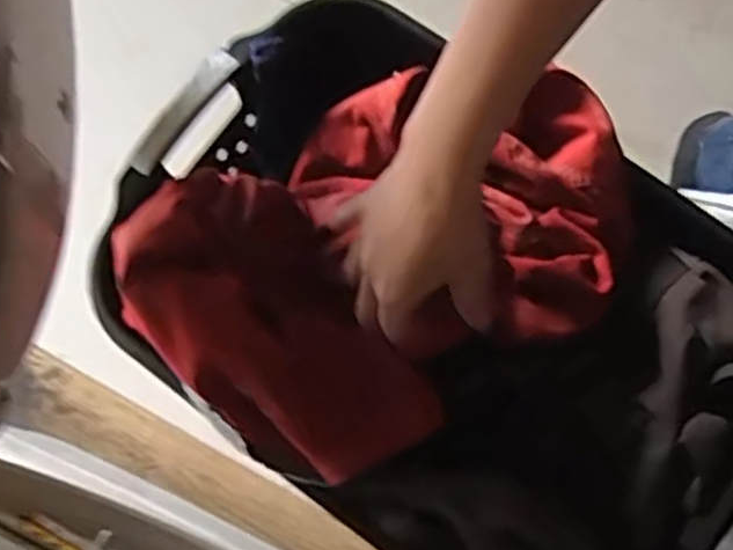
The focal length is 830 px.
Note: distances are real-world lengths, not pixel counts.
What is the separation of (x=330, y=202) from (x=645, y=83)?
0.535m

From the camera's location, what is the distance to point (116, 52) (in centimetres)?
100.1

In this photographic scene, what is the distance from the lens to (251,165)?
80.4 centimetres

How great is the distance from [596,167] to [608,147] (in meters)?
0.021

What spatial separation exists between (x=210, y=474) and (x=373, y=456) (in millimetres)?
340

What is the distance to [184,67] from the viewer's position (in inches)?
40.54

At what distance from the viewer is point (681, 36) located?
1027mm

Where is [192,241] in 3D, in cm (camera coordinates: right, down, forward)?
(-13.5, -2.6, 64.4)

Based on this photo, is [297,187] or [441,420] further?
[297,187]

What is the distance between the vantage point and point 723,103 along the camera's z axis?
104.1 centimetres

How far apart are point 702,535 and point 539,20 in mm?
440

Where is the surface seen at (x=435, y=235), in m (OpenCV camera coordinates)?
(0.038, -0.022, 0.458)

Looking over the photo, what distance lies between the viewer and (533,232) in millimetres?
672

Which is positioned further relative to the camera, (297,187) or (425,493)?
(297,187)

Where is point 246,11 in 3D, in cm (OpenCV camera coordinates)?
(-15.2, -33.2, 103.6)

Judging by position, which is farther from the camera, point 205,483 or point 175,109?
point 205,483

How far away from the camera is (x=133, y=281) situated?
0.608 m

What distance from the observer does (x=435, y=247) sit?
465 millimetres

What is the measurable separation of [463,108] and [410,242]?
8.5 cm

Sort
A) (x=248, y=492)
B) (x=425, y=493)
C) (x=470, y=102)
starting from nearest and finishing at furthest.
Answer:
(x=470, y=102) < (x=425, y=493) < (x=248, y=492)

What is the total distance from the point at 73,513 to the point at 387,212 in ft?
0.952

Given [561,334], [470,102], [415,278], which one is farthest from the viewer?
[561,334]

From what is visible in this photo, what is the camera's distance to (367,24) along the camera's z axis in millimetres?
756
